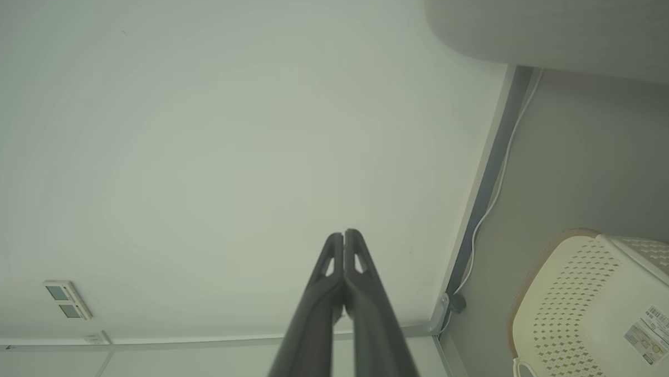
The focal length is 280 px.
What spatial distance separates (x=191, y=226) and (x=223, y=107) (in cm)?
33.2

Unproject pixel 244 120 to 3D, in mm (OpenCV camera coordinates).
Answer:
(-210, -157, 656)

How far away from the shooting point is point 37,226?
0.707m

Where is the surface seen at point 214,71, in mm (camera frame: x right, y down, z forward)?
(-257, -249, 609)

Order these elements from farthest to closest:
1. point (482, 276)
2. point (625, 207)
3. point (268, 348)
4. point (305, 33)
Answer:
point (268, 348) > point (482, 276) > point (305, 33) > point (625, 207)

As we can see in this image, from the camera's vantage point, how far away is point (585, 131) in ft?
1.656

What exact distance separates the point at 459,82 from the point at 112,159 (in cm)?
84.3

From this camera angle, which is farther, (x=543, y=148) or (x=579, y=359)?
(x=543, y=148)

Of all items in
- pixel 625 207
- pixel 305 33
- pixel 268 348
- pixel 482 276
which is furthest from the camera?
pixel 268 348

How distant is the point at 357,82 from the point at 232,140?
1.065ft

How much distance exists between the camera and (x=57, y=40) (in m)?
0.551

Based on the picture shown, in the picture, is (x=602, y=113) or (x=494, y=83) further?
(x=494, y=83)

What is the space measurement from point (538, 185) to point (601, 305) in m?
0.283

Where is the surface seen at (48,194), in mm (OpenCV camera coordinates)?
(-709, 13, 668)

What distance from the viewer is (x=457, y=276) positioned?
89.5 cm

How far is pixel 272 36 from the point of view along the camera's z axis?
1.967 feet

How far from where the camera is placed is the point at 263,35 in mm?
597

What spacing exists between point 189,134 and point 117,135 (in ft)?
0.511

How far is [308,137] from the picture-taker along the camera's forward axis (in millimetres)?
687

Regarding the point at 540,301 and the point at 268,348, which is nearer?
the point at 540,301

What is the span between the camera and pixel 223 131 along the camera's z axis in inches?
25.99

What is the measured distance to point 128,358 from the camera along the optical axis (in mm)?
910

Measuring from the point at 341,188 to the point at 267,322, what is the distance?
54.8 centimetres
